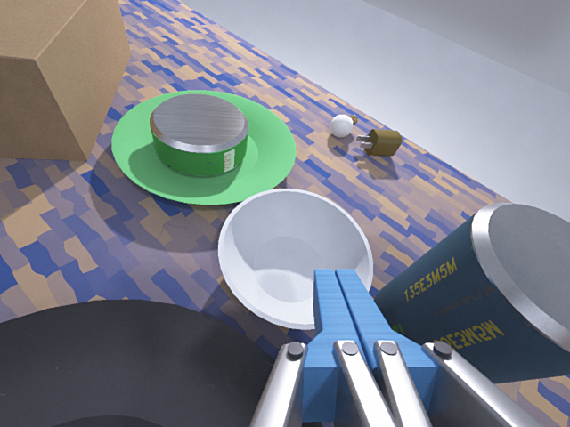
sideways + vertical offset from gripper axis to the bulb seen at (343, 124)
Right 1.9 in; up 3.0 in.
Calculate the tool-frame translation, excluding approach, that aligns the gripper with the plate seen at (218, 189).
Left 3.1 in; up 0.9 in.
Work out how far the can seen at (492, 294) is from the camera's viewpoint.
4.1 in.
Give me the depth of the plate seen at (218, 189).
9.1 in.
